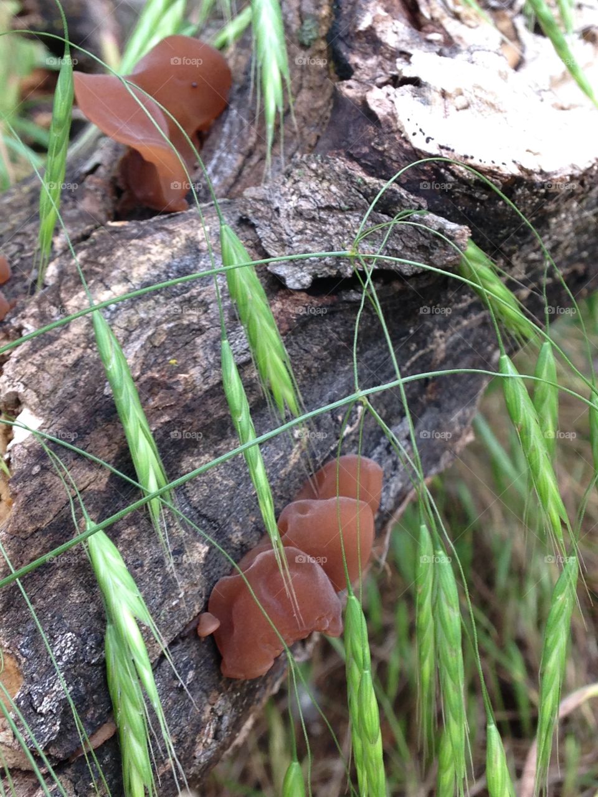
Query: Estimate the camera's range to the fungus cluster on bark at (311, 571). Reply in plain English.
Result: It's roughly 150 millimeters from the lens.
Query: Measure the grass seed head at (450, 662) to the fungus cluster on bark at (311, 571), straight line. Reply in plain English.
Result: Roughly 26 millimeters in a straight line.
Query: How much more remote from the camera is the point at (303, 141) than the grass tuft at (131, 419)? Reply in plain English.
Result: 38 millimeters behind.
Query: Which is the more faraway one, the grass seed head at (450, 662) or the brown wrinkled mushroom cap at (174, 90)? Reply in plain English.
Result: The farther one is the brown wrinkled mushroom cap.
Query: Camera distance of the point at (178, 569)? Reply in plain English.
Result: The point at (178, 569) sits about 148 millimeters away.
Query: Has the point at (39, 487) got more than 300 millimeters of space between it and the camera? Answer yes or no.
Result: no
